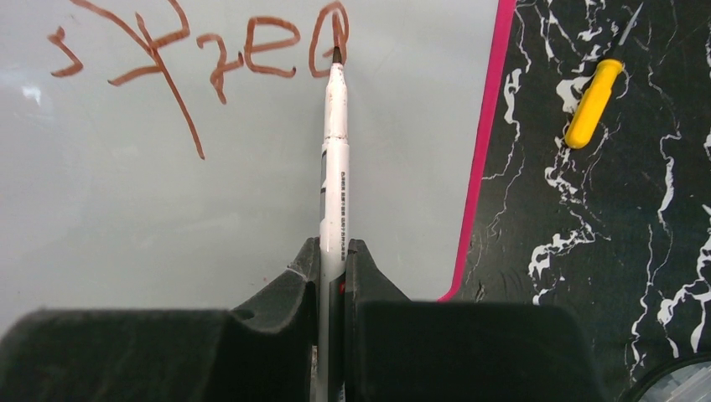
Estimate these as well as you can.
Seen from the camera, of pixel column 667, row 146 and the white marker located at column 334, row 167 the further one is pixel column 667, row 146.
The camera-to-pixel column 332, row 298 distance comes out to 11.2 cm.
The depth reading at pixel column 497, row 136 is 31.3 cm.
